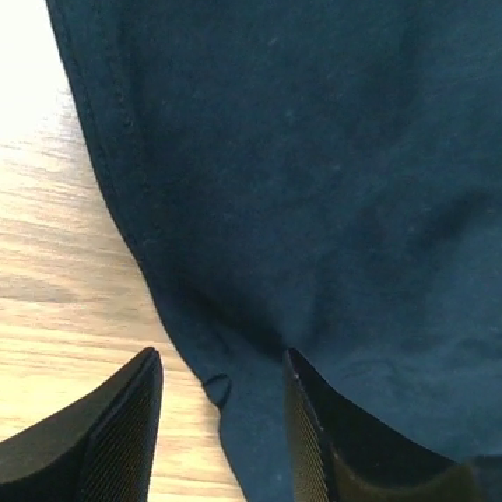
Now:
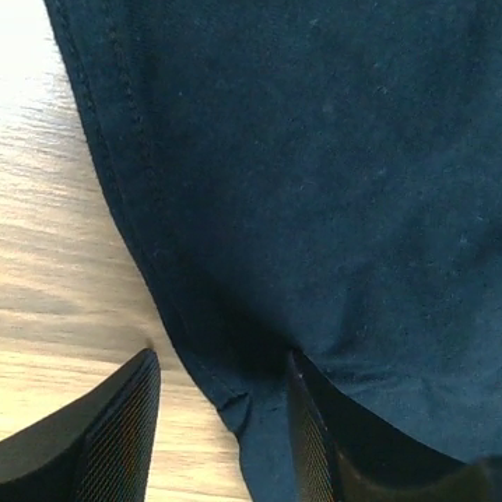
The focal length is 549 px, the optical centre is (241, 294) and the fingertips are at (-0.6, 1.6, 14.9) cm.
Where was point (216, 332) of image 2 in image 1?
[200, 316]
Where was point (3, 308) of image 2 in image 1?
[8, 297]
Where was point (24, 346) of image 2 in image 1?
[26, 333]
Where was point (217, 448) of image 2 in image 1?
[203, 432]
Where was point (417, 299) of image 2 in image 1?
[377, 283]
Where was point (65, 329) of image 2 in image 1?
[63, 316]
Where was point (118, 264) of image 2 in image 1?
[111, 255]
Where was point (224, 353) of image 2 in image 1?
[207, 337]
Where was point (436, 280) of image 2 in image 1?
[393, 265]
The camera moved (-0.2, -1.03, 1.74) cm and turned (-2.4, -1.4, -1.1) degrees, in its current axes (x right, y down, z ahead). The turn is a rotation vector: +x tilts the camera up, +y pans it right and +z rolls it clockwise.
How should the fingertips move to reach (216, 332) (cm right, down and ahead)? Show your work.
Match in image 1: (200, 316)
Lens distortion: small
Corrected for the turn = (200, 316) rotated by (2.4, 1.4, 1.1) degrees = (213, 292)
Disparity in y = 292 - 332 = -40 px
Pixels from centre = 292 - 294 = -2 px
Depth = (focal length * move down - pixels from centre * move ahead) / disparity = (549 * (-1.03) - (-2) * 1.74) / (-40) = (-565.47 - (-3.48)) / (-40) = -561.99 / (-40) = 14.0 cm
Right of the camera = (x - centre x) * depth / focal length = (216 - 241) * 14.0 / 549 = -0.6 cm
Down from the camera = (y - centre y) * depth / focal length = (332 - 294) * 14.0 / 549 = 1.0 cm
Offset = (right, down, depth) - fingertips = (-0.6, 1.0, 14.0) - (-0.6, 1.6, 14.9) = (0.0, -0.6, -0.9) cm
Between the fingers? maybe
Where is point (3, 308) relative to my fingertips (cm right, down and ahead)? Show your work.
Match in image 1: (8, 297)
Lens distortion: small
Corrected for the turn = (8, 297) rotated by (2.4, 1.4, 1.1) degrees = (24, 270)
Disparity in y = 270 - 308 = -38 px
Pixels from centre = 270 - 294 = -24 px
Depth = (focal length * move down - pixels from centre * move ahead) / disparity = (549 * (-1.03) - (-24) * 1.74) / (-38) = (-565.47 - (-41.76)) / (-38) = -523.71 / (-38) = 13.8 cm
Right of the camera = (x - centre x) * depth / focal length = (3 - 241) * 13.8 / 549 = -6.0 cm
Down from the camera = (y - centre y) * depth / focal length = (308 - 294) * 13.8 / 549 = 0.4 cm
Offset = (right, down, depth) - fingertips = (-6.0, 0.4, 13.8) - (-0.6, 1.6, 14.9) = (-5.4, -1.2, -1.1) cm
Between the fingers? no
